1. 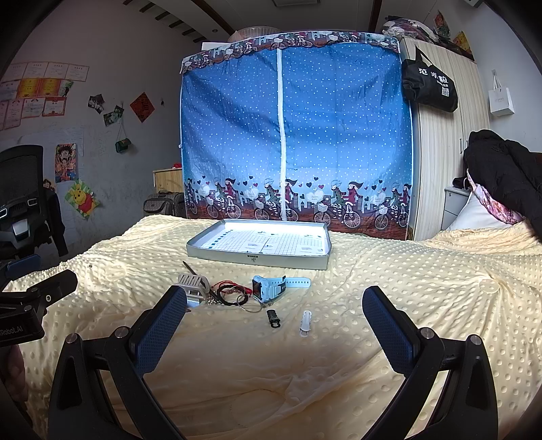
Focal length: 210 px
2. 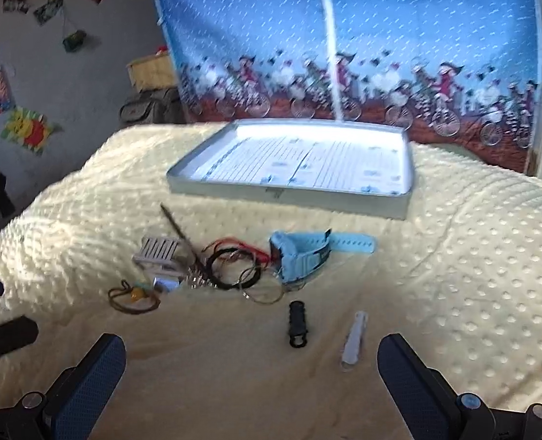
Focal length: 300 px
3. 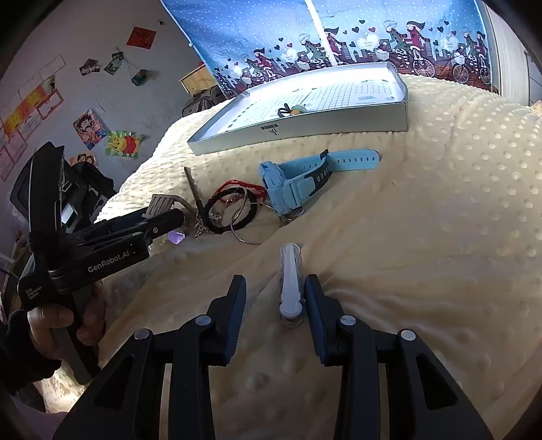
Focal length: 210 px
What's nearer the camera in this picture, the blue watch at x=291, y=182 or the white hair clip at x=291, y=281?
white hair clip
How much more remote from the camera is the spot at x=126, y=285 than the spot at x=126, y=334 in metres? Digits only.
0.038
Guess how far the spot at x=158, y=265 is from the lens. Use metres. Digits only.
0.182
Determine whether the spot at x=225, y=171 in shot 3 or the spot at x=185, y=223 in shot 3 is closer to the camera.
spot at x=185, y=223 in shot 3
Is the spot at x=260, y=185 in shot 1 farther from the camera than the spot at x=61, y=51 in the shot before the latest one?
no
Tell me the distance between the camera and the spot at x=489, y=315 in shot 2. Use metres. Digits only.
0.208
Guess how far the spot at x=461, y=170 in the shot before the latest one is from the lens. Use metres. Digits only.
0.410
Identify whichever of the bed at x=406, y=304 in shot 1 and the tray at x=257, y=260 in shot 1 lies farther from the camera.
tray
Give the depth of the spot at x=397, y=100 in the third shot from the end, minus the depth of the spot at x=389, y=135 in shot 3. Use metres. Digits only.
0.705
